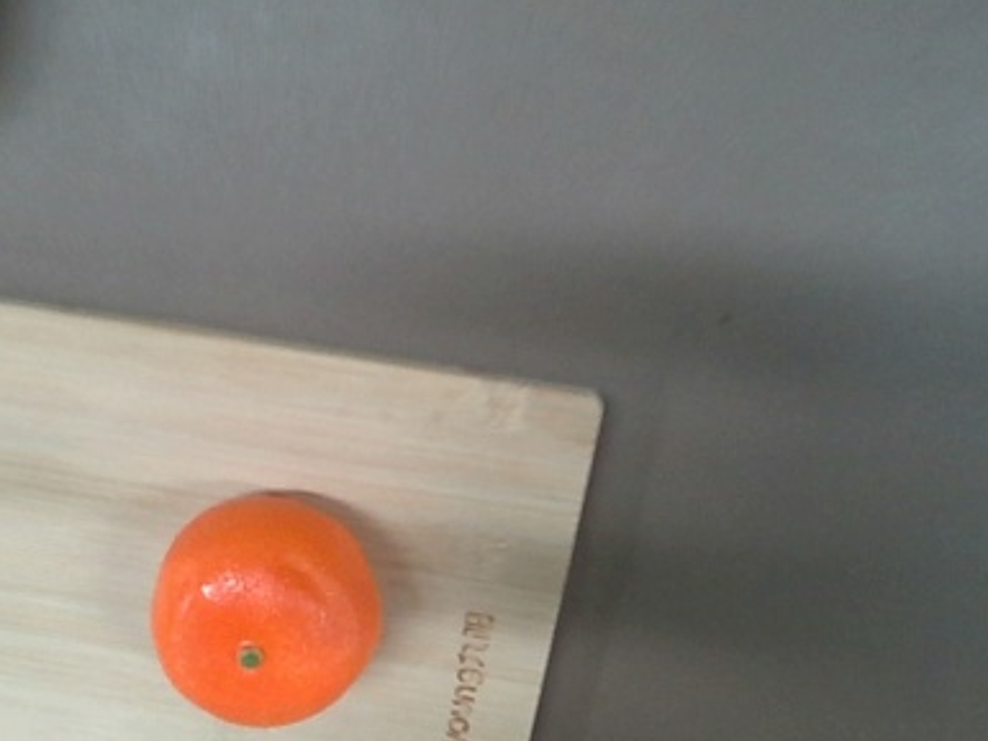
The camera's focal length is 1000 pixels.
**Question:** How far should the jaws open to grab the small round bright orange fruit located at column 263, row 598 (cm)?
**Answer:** 7.4 cm.

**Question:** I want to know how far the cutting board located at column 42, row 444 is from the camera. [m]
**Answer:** 0.354 m.

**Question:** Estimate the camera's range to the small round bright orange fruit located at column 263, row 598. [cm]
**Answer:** 30.7 cm.

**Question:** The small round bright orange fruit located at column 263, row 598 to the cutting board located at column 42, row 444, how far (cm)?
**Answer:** 10.7 cm.

